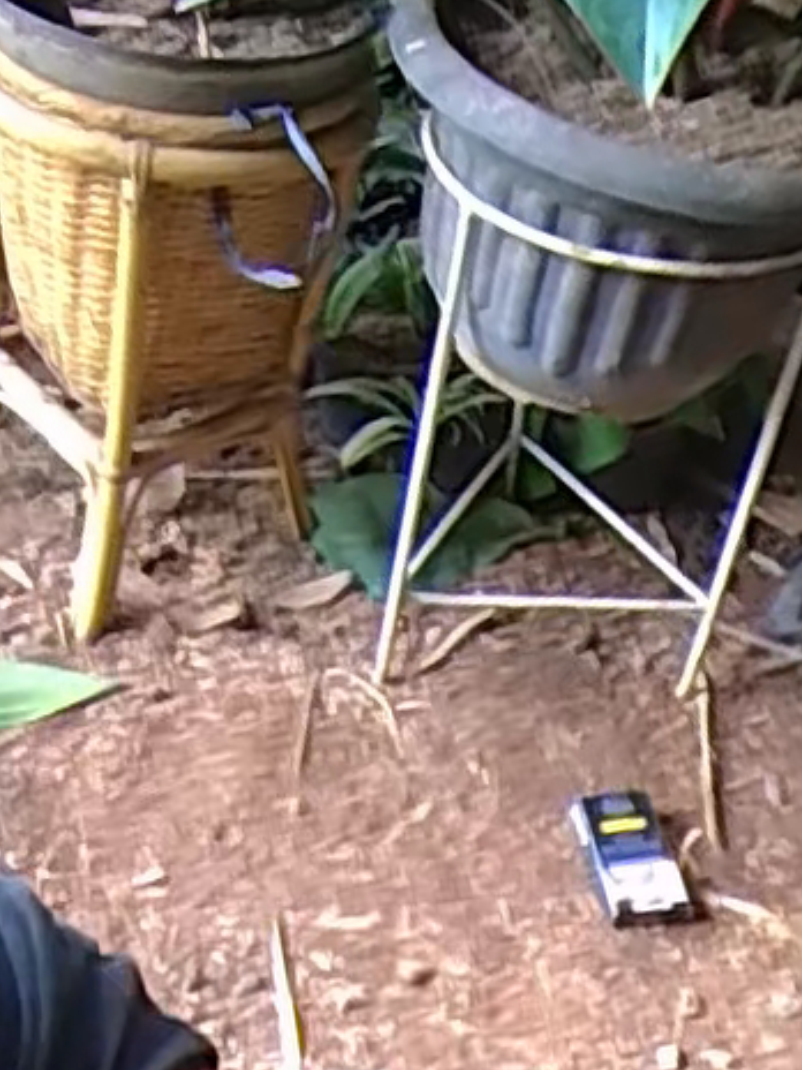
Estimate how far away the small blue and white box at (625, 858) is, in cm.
101.1
